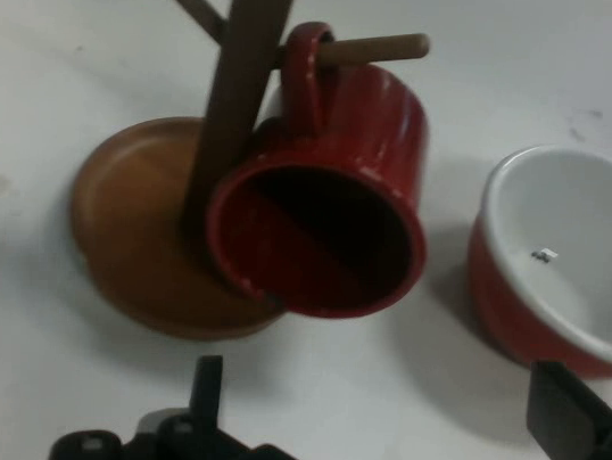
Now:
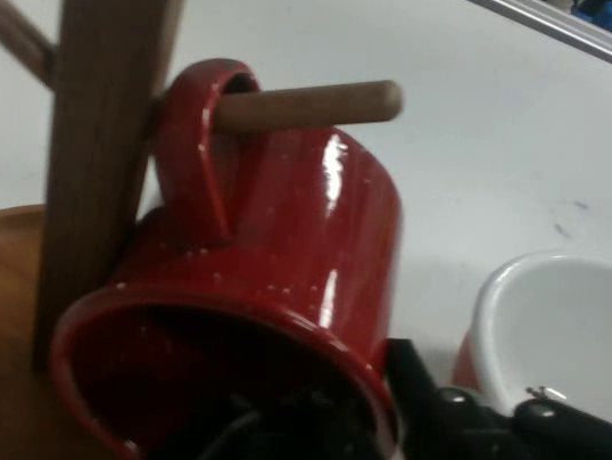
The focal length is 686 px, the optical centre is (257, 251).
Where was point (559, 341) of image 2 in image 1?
[556, 216]
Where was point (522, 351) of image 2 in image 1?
[527, 223]
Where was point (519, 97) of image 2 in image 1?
[550, 20]
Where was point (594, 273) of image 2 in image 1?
[584, 163]
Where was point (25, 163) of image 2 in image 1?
[155, 87]
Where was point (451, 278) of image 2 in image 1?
[477, 171]
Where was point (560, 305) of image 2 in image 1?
[556, 188]
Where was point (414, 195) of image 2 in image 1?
[452, 106]
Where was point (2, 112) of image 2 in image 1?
[135, 48]
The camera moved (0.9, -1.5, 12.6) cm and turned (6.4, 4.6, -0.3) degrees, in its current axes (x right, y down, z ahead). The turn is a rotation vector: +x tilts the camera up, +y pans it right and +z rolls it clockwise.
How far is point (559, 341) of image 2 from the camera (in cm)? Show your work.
Match in image 1: (556, 216)
Lens distortion: small
Corrected for the turn = (556, 216) rotated by (-6.4, -4.6, 0.3) degrees = (493, 294)
Shift in x = 493 - 559 = -66 px
Pixels from centre = 493 - 257 = 236 px
Depth = (focal length * move right - pixels from centre * move ahead) / shift = (686 * 0.9 - 236 * 12.6) / (-66) = (617.4 - 2973.6) / (-66) = -2356.2 / (-66) = 35.7 cm
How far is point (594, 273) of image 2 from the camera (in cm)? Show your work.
Match in image 1: (584, 163)
Lens distortion: small
Corrected for the turn = (584, 163) rotated by (-6.4, -4.6, 0.3) degrees = (517, 243)
Shift in x = 517 - 594 = -77 px
Pixels from centre = 517 - 257 = 260 px
Depth = (focal length * move right - pixels from centre * move ahead) / shift = (686 * 0.9 - 260 * 12.6) / (-77) = (617.4 - 3276) / (-77) = -2658.6 / (-77) = 34.5 cm
